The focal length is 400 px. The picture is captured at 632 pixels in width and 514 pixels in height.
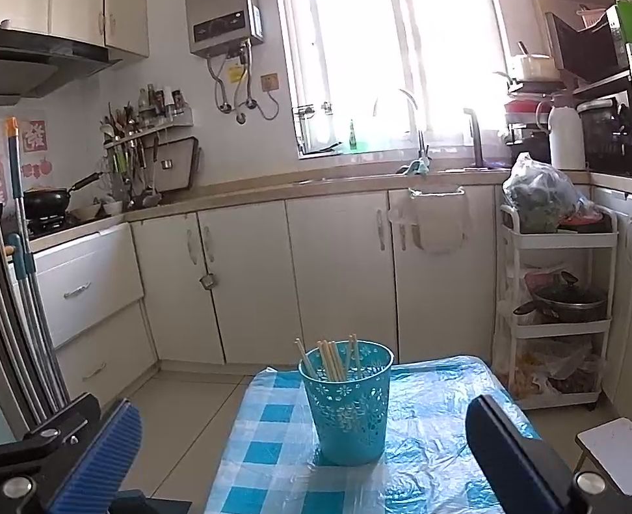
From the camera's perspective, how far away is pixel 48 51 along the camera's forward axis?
117.0cm

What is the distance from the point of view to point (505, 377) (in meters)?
1.17

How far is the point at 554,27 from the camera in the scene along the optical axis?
3.724ft

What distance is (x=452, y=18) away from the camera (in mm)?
1649

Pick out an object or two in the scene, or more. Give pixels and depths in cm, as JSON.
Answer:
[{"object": "chopsticks", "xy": [335, 360], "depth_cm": 59.0}]

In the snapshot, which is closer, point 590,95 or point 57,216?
point 590,95

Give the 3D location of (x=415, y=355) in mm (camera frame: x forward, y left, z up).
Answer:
(1448, -379, -367)

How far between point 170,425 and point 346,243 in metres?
0.95

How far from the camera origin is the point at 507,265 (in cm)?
120.2

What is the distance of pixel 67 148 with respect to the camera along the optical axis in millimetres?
1838

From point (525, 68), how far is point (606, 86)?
1.173 ft

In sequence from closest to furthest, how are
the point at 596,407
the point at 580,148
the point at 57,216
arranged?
the point at 596,407 → the point at 580,148 → the point at 57,216

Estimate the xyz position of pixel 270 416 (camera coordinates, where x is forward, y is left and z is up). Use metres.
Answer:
(0.679, 0.081, -0.287)

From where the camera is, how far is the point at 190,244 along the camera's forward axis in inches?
61.04

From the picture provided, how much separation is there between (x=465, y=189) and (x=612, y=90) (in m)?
0.76

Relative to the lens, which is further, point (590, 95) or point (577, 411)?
point (590, 95)

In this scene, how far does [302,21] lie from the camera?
1815mm

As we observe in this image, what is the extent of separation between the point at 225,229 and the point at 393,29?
4.202 feet
